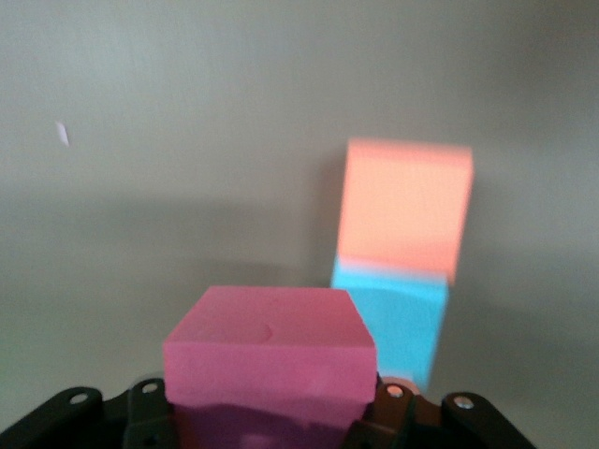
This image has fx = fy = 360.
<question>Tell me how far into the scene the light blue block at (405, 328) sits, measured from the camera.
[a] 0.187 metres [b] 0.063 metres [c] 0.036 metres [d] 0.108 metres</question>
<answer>a</answer>
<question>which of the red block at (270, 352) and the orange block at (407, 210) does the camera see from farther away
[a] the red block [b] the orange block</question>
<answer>b</answer>
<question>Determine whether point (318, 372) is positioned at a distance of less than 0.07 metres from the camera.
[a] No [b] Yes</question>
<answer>a</answer>
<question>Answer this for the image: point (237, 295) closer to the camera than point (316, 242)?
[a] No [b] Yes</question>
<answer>b</answer>
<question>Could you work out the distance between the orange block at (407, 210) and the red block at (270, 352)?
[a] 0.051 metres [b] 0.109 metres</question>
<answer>b</answer>
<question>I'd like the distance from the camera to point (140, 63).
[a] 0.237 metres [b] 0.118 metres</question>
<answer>a</answer>
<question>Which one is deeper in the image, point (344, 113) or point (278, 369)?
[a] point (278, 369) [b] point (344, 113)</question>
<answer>b</answer>
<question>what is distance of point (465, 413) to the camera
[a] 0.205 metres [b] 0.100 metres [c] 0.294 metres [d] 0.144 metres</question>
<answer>b</answer>
